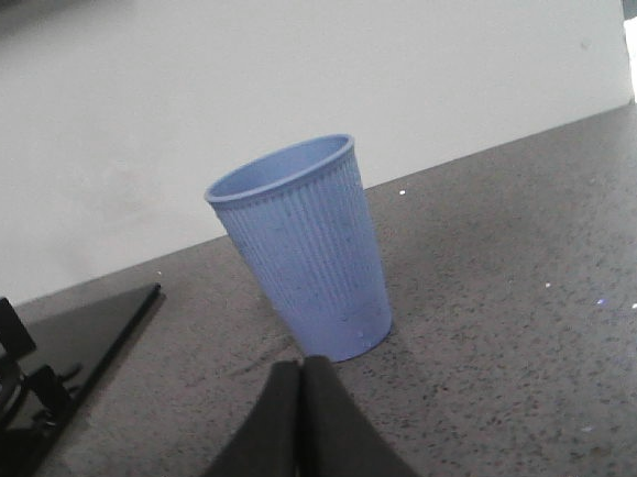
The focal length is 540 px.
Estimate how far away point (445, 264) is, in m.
0.350
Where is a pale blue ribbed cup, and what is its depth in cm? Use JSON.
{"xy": [293, 211], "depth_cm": 24.6}
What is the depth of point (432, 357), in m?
0.265
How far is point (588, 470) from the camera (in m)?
0.181
